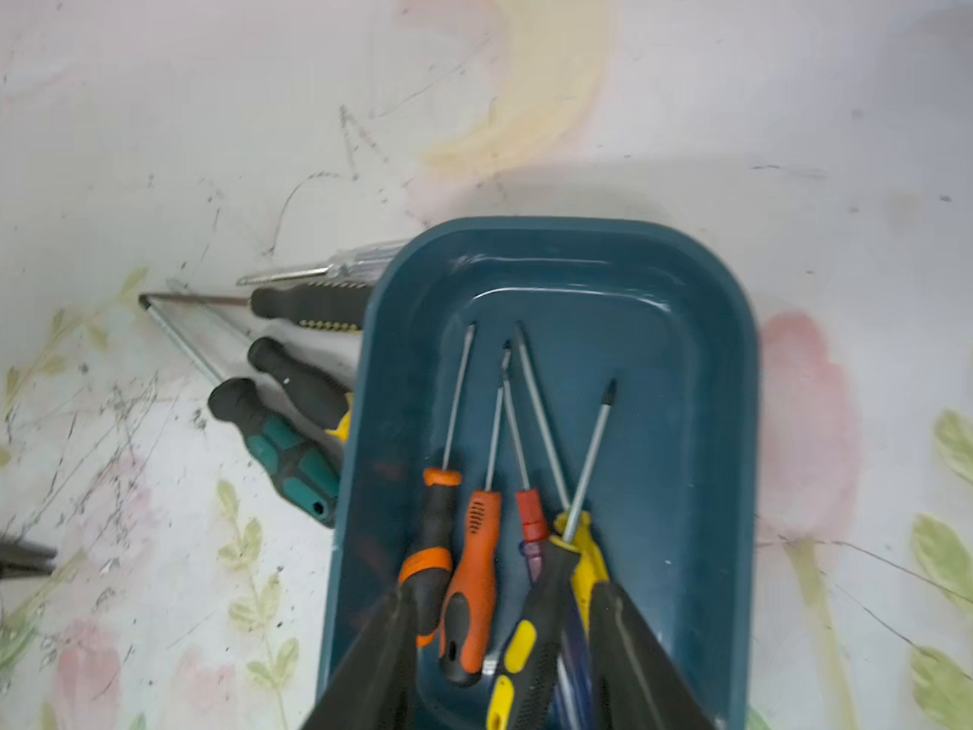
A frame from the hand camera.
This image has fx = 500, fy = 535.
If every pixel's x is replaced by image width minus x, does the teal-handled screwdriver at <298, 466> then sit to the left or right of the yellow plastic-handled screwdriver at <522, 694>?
right
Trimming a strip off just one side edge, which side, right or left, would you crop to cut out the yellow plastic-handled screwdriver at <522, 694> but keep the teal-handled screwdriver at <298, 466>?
right
